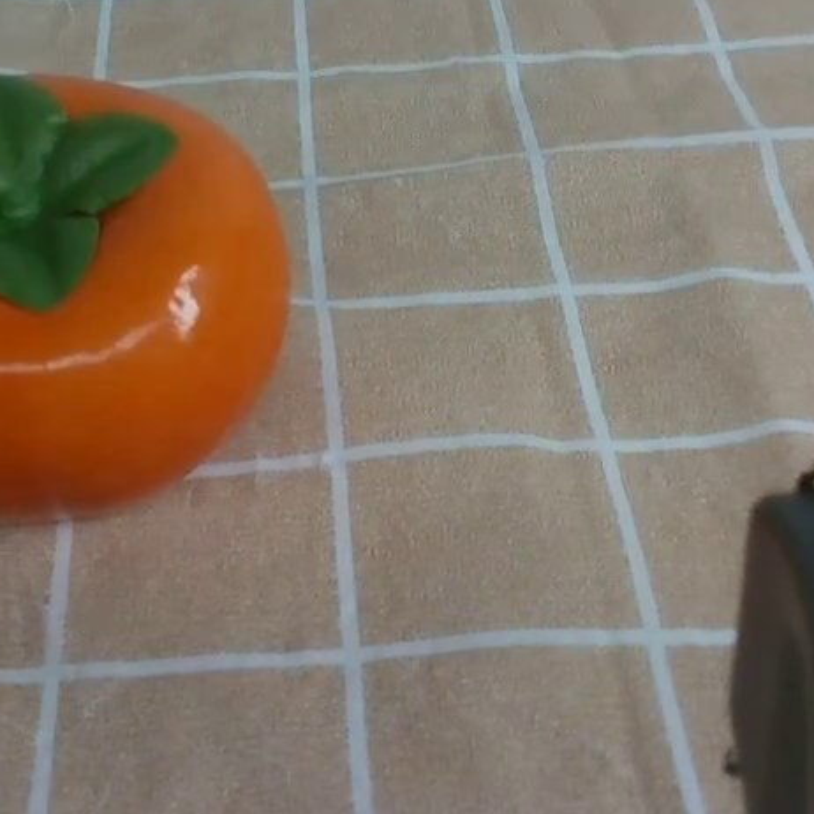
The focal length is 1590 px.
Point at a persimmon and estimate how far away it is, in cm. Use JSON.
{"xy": [25, 244], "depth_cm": 24.9}
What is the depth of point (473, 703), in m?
0.24
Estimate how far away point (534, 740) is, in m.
0.24
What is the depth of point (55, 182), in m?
0.26
